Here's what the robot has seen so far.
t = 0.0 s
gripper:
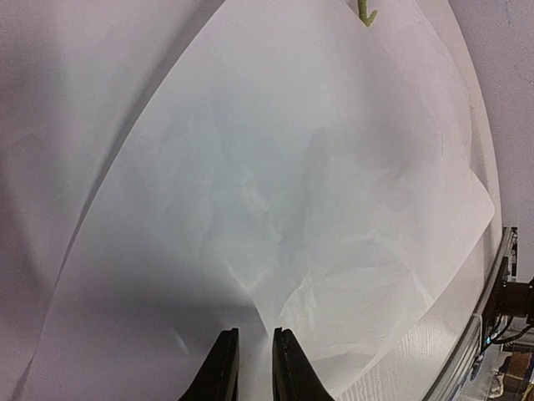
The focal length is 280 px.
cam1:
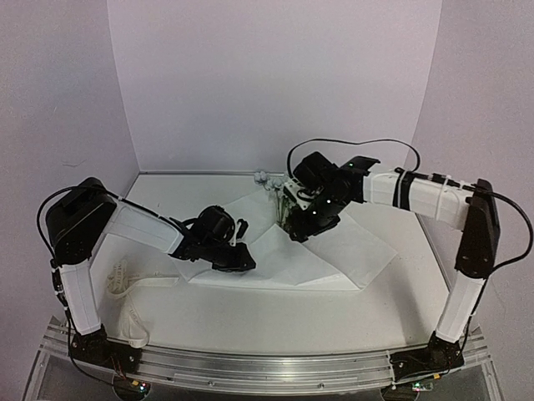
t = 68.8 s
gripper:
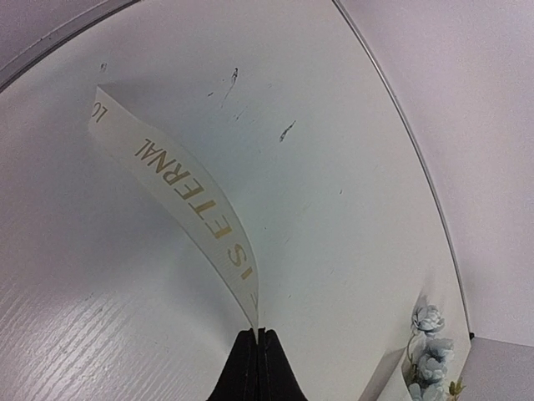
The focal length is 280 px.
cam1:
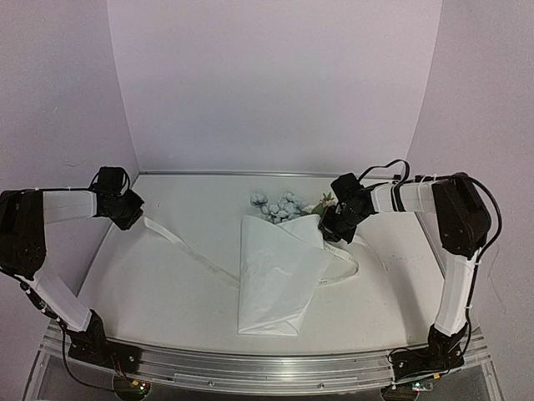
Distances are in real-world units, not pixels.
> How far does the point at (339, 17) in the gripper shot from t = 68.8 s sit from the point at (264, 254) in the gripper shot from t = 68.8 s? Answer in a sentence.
The distance is about 11 in.
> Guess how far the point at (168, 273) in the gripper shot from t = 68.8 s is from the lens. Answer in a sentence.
I'd say 7 in.
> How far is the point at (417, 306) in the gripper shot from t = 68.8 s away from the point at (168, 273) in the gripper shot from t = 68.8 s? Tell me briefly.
Roughly 15 in in a straight line.
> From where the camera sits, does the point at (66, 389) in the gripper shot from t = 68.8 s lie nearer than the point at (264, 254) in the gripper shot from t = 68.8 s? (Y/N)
Y.
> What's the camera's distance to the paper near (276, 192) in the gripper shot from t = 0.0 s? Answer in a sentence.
That's 5 in.
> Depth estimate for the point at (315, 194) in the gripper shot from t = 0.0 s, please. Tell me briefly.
Close to 5 in.
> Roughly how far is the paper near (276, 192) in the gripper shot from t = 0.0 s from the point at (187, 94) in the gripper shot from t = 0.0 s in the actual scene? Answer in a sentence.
They're about 2 in apart.
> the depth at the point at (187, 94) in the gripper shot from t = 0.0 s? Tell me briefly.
Somewhere near 4 in.
